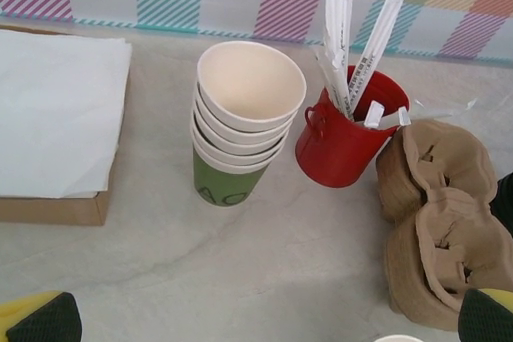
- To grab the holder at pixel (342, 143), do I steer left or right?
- right
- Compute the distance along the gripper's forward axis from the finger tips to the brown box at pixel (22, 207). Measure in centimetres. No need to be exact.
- about 23 cm
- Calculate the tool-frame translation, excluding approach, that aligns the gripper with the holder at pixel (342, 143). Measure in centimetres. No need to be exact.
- 8 cm to the right, then 9 cm down
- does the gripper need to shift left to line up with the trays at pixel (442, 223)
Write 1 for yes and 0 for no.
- 0
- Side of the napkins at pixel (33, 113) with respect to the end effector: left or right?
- left
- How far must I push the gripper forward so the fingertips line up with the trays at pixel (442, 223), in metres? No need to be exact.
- about 0.25 m
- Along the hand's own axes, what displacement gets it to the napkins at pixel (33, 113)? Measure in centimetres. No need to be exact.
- 22 cm to the left, then 5 cm down, then 29 cm forward
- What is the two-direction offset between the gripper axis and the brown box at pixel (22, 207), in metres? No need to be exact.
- 0.22 m to the left, then 0.11 m down
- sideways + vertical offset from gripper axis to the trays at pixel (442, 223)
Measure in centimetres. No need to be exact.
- 17 cm to the right, then 15 cm down
